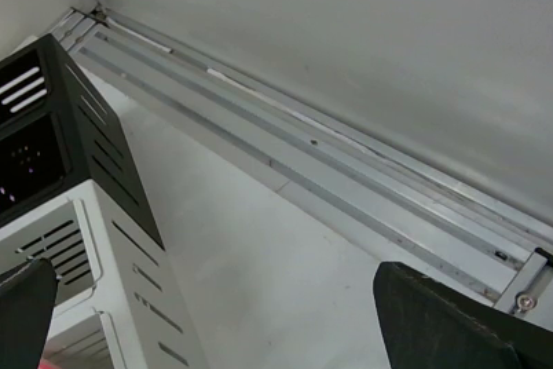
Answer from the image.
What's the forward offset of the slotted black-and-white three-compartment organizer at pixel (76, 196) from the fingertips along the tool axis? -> Roughly 165 mm.
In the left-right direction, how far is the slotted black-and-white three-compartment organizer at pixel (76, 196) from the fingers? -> Left 95 mm.
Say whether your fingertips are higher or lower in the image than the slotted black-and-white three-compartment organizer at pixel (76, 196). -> Lower.
